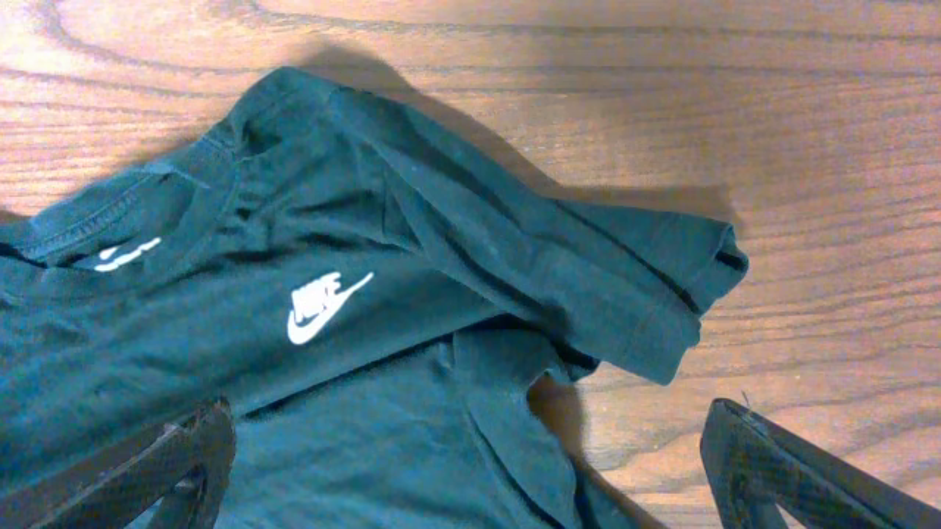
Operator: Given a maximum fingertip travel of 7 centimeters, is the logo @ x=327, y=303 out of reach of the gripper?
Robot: Yep
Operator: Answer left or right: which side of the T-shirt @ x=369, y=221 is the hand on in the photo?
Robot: Right
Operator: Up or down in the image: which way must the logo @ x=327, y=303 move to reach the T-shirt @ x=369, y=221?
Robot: Up
